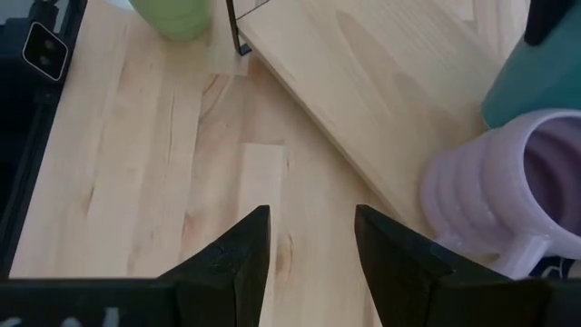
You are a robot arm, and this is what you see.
[request] Give me the side offset to the handle at (519, 259), measured from the fingertips.
[reply] 0.114 m to the right
[request] From the jaws, how far left or right is the purple mug?
[reply] 0.110 m to the right
[request] Robot self-check: advance 0.042 m in gripper direction; still short of the purple mug? Yes or no?
[reply] yes
[request] From the fingertips, how far forward (along the gripper axis) is the handle at (519, 259)?
[reply] 0.033 m
